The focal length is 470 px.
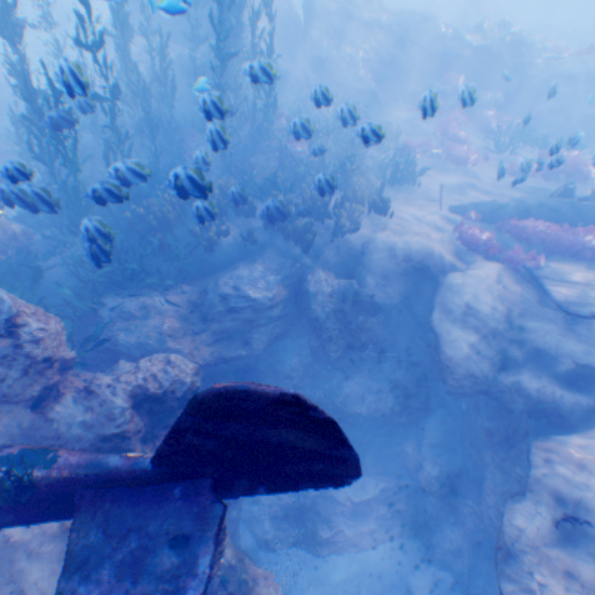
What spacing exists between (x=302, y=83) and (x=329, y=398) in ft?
54.9

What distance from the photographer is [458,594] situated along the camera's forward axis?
14243mm

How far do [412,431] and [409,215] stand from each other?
6602 mm

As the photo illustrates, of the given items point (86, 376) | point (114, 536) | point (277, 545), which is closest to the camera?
point (114, 536)

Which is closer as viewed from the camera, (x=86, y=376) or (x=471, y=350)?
(x=86, y=376)

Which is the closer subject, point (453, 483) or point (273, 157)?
point (453, 483)

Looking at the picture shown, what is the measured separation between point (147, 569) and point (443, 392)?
10571 millimetres

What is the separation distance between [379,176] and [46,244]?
1148cm

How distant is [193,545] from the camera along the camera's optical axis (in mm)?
4206

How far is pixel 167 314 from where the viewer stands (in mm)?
10633

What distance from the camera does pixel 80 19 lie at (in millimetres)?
10636

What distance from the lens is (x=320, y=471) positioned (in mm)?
4647

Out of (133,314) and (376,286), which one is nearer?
(133,314)

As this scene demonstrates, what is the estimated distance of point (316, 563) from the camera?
17.5m

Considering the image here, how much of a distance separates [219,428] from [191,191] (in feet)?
15.2

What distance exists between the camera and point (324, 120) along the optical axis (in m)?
20.0

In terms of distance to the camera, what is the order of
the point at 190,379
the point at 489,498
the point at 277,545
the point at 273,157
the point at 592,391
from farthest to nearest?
the point at 273,157
the point at 277,545
the point at 489,498
the point at 592,391
the point at 190,379

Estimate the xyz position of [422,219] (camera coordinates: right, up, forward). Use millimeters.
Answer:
(3865, 2343, 14581)

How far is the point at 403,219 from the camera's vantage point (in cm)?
1429

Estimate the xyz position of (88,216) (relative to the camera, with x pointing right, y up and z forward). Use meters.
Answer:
(-4.98, 1.88, 11.69)

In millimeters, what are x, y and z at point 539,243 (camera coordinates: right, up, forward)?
(7228, 1574, 13950)

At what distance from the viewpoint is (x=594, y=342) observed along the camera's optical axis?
424 inches

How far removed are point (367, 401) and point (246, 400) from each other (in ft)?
31.7
